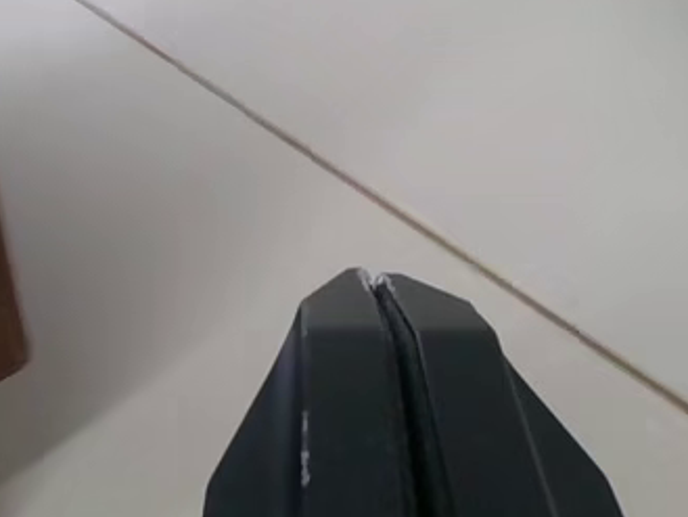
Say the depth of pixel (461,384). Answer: 0.070 meters
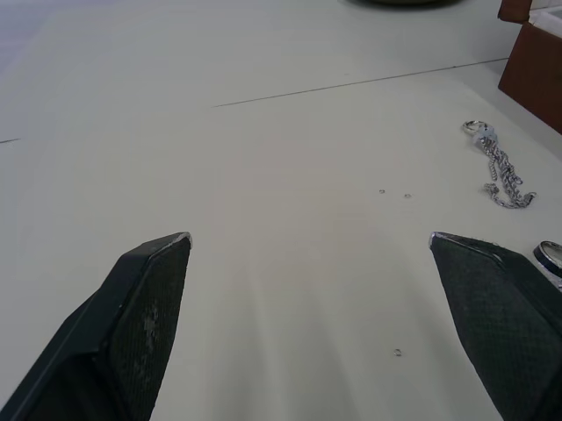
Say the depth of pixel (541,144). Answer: 0.230 meters
